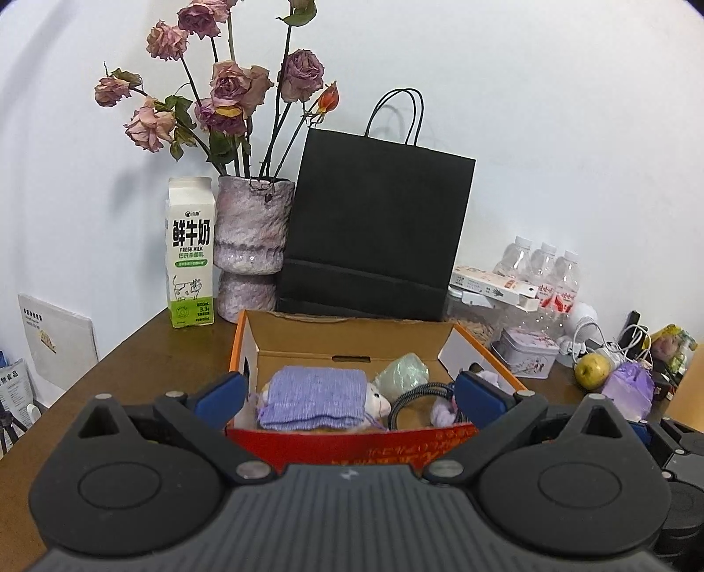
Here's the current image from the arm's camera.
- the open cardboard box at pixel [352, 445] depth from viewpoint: 25 cm
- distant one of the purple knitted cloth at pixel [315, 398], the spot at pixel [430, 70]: the spot at pixel [430, 70]
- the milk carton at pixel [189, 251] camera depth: 45 cm
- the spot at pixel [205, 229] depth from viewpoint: 45 cm
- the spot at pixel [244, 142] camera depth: 41 cm
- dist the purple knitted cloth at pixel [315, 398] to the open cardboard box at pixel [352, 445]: 6 cm
